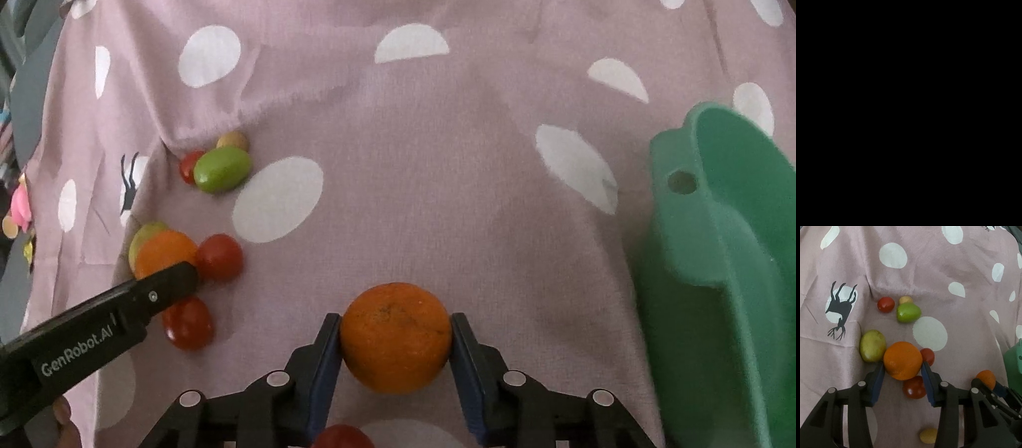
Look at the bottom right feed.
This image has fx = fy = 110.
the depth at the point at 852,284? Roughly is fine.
Depth: 15 cm.
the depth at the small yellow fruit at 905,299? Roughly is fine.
Depth: 17 cm.
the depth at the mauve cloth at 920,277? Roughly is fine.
Depth: 20 cm.
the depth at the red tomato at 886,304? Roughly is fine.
Depth: 16 cm.
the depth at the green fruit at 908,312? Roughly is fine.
Depth: 16 cm.
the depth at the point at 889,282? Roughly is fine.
Depth: 17 cm.
